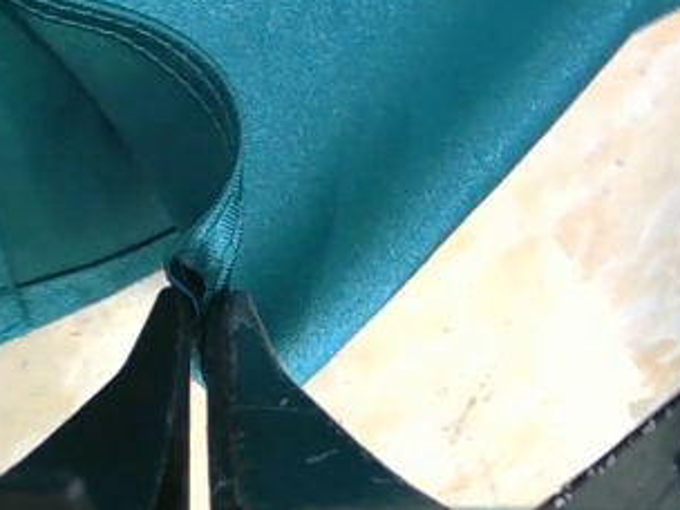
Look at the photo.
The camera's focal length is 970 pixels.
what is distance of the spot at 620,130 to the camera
roughly 27.0 centimetres
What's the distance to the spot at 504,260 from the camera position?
roughly 26.5 centimetres
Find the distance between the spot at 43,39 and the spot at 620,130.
roughly 17.9 centimetres
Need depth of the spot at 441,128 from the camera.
roughly 19.3 centimetres
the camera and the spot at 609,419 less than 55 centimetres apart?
yep
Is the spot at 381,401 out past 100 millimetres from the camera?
yep
